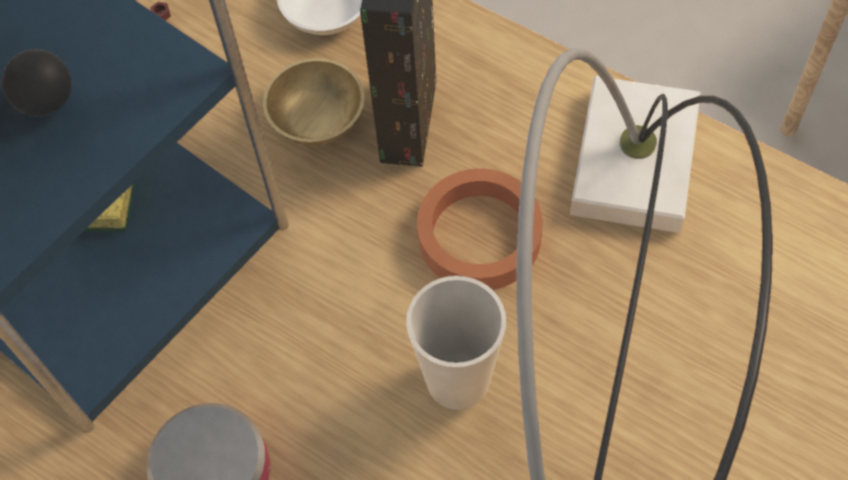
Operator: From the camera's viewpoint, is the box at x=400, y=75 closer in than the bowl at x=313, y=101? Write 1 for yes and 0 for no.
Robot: 1
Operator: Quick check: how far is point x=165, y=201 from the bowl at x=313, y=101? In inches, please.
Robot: around 6.1 inches
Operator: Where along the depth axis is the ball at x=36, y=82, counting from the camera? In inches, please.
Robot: around 29.0 inches
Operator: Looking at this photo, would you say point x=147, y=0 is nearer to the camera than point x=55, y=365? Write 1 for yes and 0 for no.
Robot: 0
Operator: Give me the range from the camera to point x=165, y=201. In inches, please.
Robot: around 38.1 inches
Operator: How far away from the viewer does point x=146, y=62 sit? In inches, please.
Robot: around 31.0 inches
